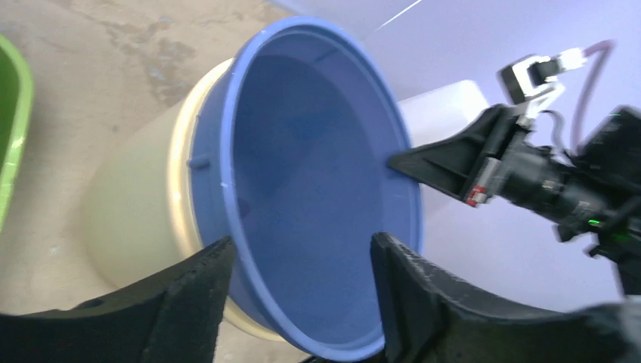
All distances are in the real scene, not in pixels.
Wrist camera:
The Euclidean distance from the spot at 147,333 to the spot at 496,309 measures 74 mm.
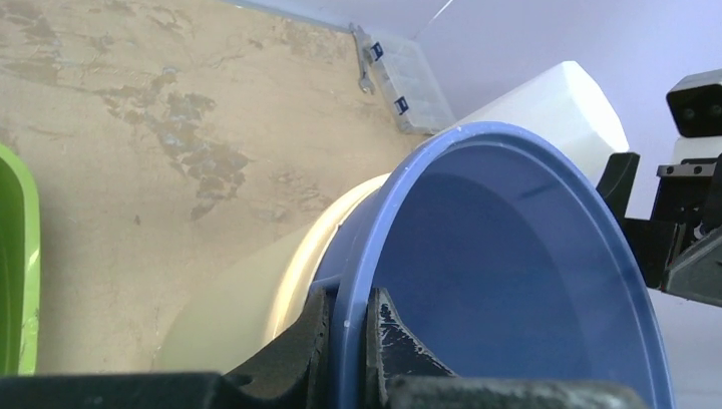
The Euclidean distance from the spot at 623,241 to the spot at 166,288 measures 388 mm.
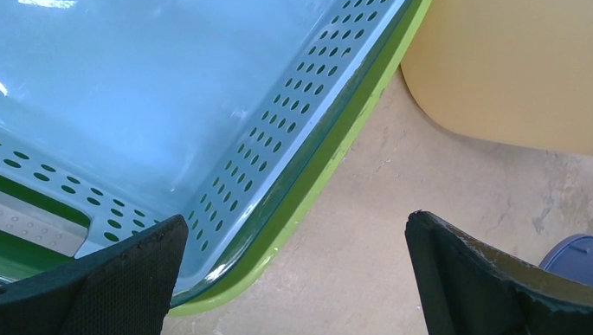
The Euclidean distance from the spot at 417,267 to the spot at 424,7 measures 226 mm.
